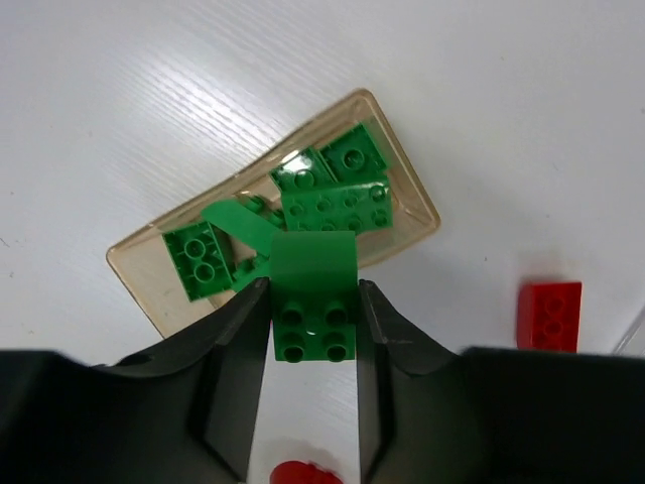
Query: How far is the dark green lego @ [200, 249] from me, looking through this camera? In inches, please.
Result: Roughly 9.9 inches.
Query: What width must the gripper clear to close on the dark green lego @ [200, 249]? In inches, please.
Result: It measures about 1.4 inches.
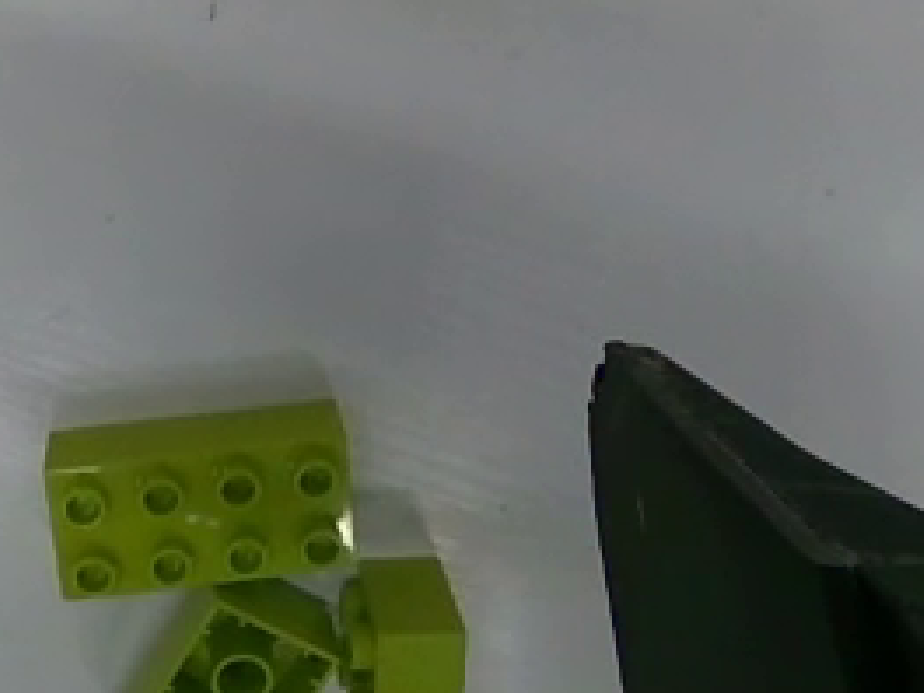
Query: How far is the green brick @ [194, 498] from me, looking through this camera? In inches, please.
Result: Roughly 11.2 inches.
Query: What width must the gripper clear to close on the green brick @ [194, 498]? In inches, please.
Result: It measures about 1.4 inches.
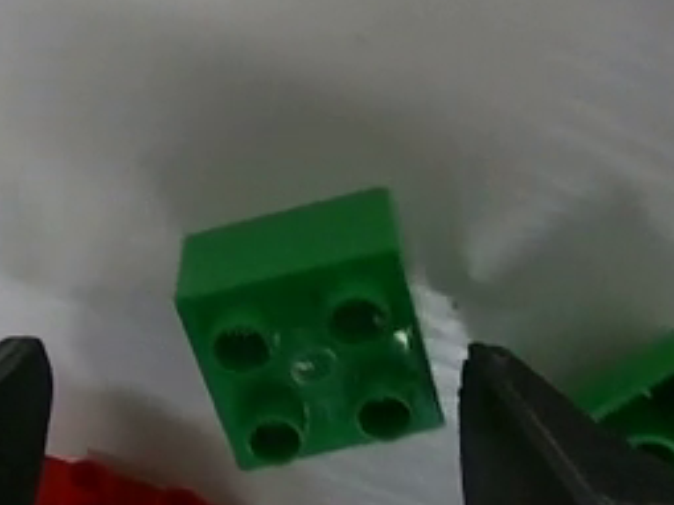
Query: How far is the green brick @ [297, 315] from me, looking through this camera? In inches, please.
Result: Roughly 5.6 inches.
